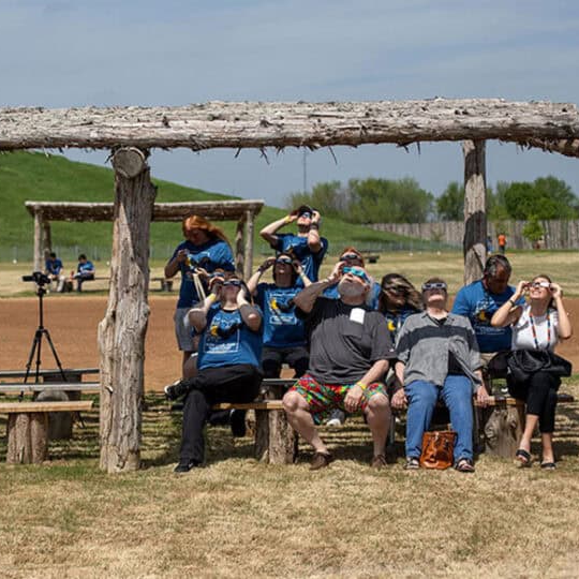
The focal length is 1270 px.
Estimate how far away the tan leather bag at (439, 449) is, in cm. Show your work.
Edge pixels: (437, 430), (437, 469)
Actual size ≈ 29.5 cm
Apparent size = 469 - 430 = 39 px
Distance from the camera = focal length · actual size / apparent size = 1270 · 29.5 / 39 = 960.6 cm
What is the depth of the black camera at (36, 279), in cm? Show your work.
Edge pixels: (21, 279), (52, 279)
Actual size ≈ 28.0 cm
Apparent size = 52 - 21 = 31 px
Distance from the camera = focal length · actual size / apparent size = 1270 · 28.0 / 31 = 1147.1 cm
